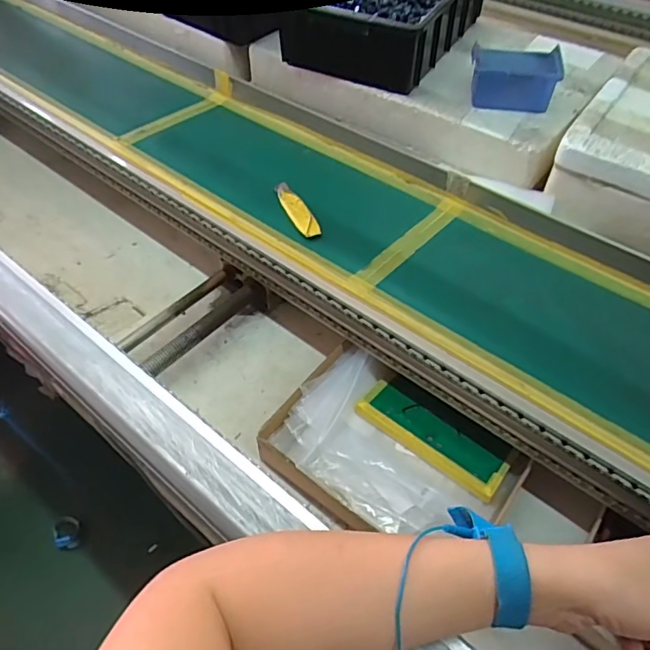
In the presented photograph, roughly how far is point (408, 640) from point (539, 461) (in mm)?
216

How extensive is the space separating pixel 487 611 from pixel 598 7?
1.144 m

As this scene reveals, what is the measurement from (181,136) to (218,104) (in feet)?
0.309

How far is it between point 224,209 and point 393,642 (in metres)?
0.443

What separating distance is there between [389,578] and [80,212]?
0.665 meters

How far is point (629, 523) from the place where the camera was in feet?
1.413

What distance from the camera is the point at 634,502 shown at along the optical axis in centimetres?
41.0

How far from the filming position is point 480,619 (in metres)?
0.305

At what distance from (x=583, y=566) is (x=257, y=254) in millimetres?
402

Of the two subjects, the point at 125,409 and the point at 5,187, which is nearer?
the point at 125,409

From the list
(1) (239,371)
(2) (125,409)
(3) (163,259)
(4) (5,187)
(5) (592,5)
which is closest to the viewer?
(2) (125,409)

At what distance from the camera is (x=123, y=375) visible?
1.471 ft

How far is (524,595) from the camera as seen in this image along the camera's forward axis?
296 mm

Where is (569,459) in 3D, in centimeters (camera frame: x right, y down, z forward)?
(19.7, 10.8, 43.0)

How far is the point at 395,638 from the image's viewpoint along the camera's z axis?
0.968ft

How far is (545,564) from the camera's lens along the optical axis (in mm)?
295

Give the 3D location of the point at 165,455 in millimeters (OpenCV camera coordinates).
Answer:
(-121, 99, 406)

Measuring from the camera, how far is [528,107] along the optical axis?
2.038ft

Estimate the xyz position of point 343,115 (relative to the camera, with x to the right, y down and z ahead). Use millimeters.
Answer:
(24, -281, 716)

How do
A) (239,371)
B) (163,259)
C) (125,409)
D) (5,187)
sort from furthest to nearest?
(5,187)
(163,259)
(239,371)
(125,409)

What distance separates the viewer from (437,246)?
552mm

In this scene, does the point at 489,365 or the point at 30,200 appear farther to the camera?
the point at 30,200

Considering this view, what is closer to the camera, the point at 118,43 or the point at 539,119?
the point at 539,119
